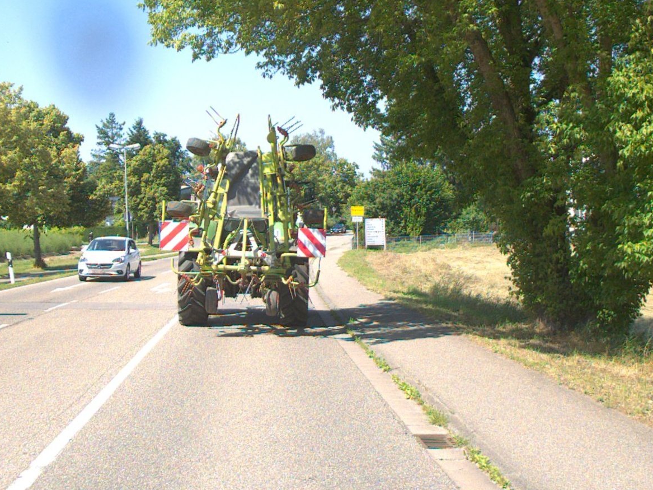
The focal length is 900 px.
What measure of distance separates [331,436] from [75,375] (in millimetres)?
4020

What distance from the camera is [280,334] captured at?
47.9 ft

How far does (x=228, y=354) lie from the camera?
12.0 m

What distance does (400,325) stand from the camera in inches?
603

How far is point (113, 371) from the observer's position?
34.2 feet

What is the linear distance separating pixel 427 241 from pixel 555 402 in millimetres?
62413

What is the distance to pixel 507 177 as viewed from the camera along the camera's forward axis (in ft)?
49.5

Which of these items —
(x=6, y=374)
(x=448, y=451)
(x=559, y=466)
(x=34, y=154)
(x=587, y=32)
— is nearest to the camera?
(x=559, y=466)

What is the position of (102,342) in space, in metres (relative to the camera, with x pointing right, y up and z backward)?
(-3.33, -1.38, -13.22)

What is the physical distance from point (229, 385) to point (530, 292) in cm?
783

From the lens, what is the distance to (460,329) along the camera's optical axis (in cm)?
1423

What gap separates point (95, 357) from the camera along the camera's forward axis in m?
11.6

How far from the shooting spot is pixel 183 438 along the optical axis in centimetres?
694

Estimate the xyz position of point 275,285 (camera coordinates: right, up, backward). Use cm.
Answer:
(-81, -61, -1416)

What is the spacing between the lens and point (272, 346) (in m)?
13.0

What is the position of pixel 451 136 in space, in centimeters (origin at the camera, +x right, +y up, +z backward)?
(246, 203, -1803)

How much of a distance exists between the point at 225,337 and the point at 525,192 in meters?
5.06

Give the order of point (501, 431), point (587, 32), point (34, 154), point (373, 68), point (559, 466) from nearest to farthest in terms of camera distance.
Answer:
point (559, 466)
point (501, 431)
point (587, 32)
point (373, 68)
point (34, 154)

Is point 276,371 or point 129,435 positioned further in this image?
point 276,371

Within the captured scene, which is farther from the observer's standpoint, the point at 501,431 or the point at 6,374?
the point at 6,374

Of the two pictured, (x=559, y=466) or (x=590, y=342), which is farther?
(x=590, y=342)

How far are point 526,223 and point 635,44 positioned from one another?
4.50 meters

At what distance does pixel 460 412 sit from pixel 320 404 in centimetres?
132
